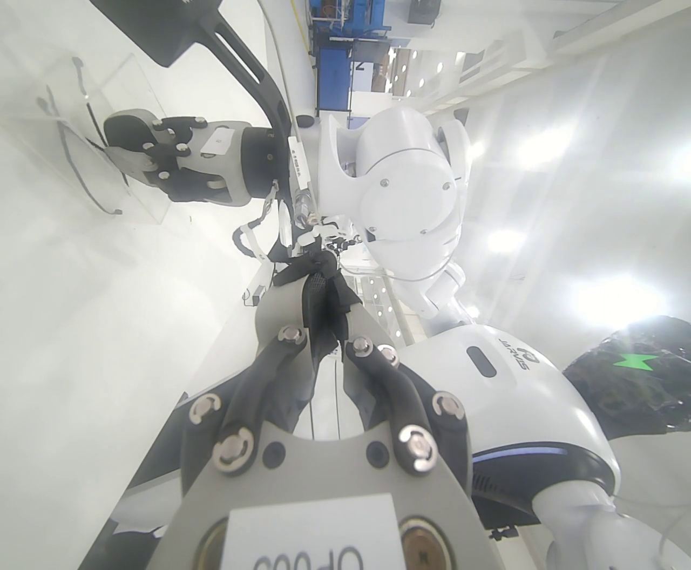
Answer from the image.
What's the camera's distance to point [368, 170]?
About 18 centimeters

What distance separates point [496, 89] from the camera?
About 468 centimeters

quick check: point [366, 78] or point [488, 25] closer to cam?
Point [488, 25]

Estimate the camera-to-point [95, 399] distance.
About 21 centimeters

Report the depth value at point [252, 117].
About 56 centimeters

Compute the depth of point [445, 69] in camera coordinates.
About 518 centimeters

